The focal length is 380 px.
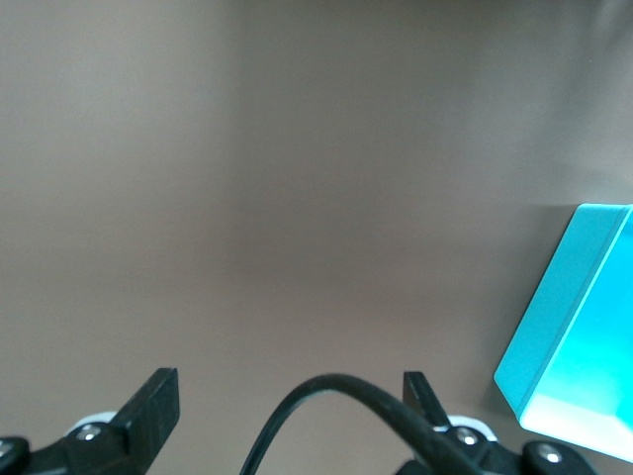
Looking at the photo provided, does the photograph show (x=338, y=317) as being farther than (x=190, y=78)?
Yes

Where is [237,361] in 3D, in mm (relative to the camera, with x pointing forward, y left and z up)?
(573, 122, -184)

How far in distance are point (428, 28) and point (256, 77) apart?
225 mm

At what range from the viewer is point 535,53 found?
1.583 ft

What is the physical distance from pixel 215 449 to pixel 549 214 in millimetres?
616

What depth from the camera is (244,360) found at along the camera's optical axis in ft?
1.879

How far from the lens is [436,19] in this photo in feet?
1.551

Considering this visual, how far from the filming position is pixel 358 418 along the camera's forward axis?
59.3 cm

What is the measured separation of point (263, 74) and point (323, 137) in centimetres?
10.9

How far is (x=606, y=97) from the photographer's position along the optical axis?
49.5 cm

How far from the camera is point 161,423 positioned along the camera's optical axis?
133 mm

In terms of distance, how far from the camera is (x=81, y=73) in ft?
1.589

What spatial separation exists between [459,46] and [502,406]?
53.1 centimetres

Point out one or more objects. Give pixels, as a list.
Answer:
- black cable [332, 381]

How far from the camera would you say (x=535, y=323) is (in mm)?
525

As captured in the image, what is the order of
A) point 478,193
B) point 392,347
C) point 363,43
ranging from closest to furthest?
point 363,43
point 478,193
point 392,347

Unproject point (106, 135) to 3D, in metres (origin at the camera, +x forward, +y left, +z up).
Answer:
(0.501, 0.281, 0.137)

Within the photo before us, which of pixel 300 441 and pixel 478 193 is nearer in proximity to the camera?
pixel 478 193
